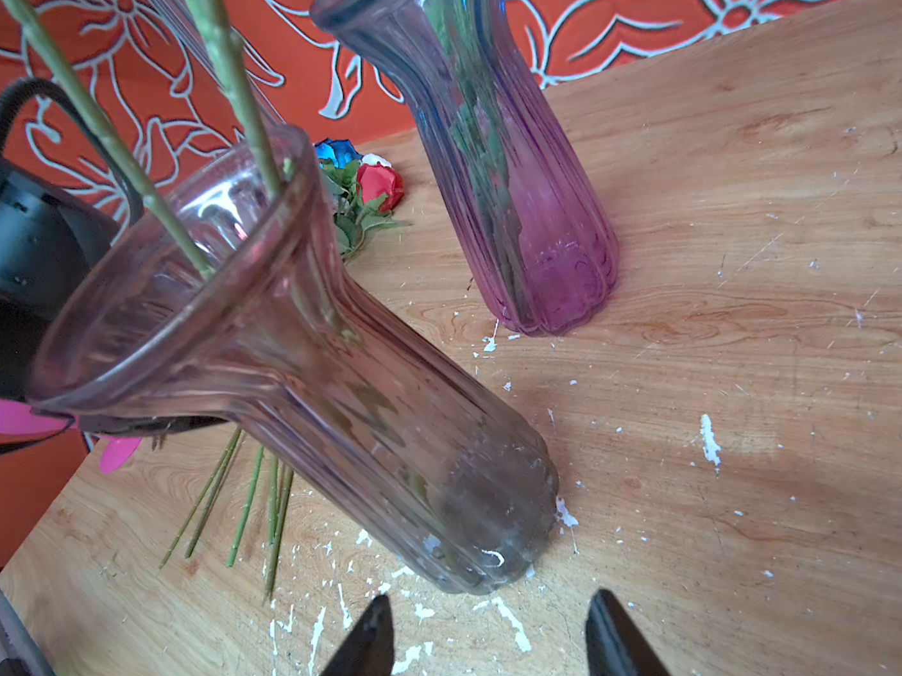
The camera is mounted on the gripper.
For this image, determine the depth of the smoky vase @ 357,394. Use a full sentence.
In camera coordinates, the smoky vase @ 357,394 has a depth of 149 millimeters.
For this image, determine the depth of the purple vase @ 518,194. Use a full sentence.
In camera coordinates, the purple vase @ 518,194 has a depth of 257 millimeters.
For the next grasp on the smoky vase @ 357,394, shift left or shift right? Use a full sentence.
With the gripper as reference, the smoky vase @ 357,394 sits to the left.
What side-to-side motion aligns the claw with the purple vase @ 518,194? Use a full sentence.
Seen from the wrist camera, the purple vase @ 518,194 is offset from the fingertips by 12 millimeters to the right.
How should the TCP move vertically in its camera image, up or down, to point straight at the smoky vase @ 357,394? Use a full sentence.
Aiming the end effector at the smoky vase @ 357,394 requires, in the camera image, a move up.
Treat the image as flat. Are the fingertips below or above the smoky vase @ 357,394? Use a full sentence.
In the image, the fingertips are below the smoky vase @ 357,394.
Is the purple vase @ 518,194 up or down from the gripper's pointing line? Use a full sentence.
In the end effector's frame, pointing straight at the purple vase @ 518,194 requires the gripper to move up.
